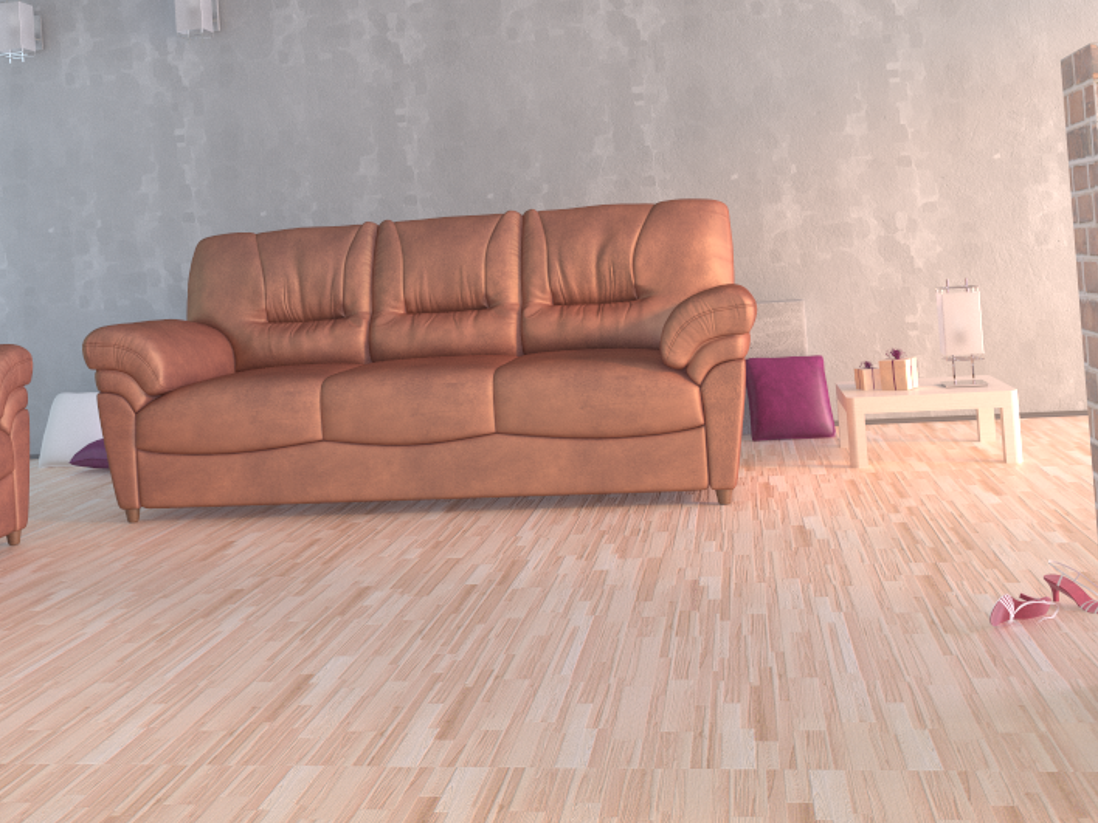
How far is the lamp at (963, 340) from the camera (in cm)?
479.3
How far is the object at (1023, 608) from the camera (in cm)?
270.1
